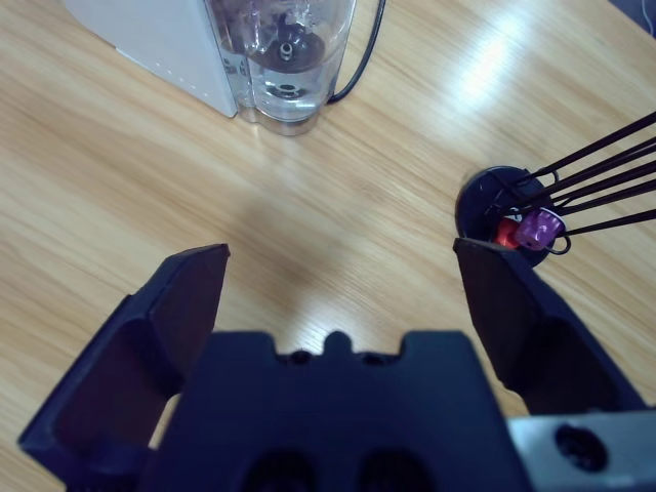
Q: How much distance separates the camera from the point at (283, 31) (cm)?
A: 17.3 cm
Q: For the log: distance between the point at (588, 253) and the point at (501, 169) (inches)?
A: 5.5 in
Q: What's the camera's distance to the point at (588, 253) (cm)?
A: 33.1 cm
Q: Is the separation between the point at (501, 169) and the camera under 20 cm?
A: no
